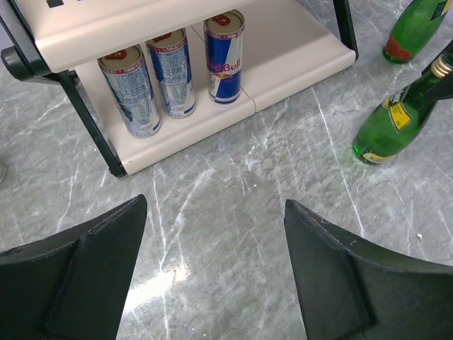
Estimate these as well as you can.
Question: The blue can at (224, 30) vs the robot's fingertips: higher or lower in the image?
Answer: The blue can at (224, 30) is higher in the image.

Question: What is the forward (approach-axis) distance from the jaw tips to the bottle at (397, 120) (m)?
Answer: Estimated 0.195 metres.

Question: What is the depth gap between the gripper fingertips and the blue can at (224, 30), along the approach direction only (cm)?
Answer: 26.9 centimetres along the approach axis.

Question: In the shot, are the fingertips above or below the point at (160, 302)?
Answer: In the shot, the fingertips are above the point at (160, 302).

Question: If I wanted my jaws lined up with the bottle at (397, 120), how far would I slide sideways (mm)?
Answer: Best guess: 223 millimetres right.

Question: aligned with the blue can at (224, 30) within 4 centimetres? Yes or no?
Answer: Yes

